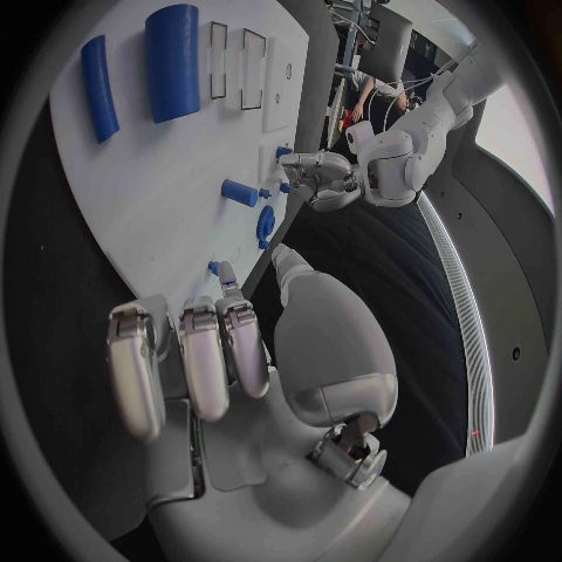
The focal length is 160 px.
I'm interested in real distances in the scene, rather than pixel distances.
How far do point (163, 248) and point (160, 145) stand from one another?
0.207ft

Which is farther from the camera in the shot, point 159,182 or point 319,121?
point 319,121

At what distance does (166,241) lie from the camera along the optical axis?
0.352 ft

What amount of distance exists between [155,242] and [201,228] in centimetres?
5.3

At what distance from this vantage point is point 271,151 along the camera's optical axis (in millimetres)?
222

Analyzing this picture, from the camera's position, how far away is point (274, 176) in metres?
0.286

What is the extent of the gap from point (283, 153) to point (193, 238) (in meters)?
0.203

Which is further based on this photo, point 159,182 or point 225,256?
point 225,256

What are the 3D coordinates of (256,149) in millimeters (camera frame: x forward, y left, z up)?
(195, 28, 152)

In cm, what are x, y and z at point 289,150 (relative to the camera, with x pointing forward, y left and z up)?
(23.8, -2.3, 18.3)

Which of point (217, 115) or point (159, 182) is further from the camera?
point (217, 115)

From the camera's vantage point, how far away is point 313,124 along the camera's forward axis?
15.89 inches

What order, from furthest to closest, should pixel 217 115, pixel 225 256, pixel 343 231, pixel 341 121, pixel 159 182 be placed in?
pixel 341 121 → pixel 343 231 → pixel 225 256 → pixel 217 115 → pixel 159 182

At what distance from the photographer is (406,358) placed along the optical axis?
687 millimetres

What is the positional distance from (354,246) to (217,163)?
116.2cm

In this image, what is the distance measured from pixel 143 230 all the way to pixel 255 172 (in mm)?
179

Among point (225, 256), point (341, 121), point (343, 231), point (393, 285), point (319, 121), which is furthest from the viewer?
point (341, 121)

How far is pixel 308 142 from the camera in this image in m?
0.429

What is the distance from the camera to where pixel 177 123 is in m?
0.080

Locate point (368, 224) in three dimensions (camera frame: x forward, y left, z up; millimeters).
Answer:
(1294, -860, 428)

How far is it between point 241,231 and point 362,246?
1139 mm

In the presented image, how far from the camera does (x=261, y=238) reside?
1.037ft

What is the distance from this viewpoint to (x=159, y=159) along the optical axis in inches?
3.16
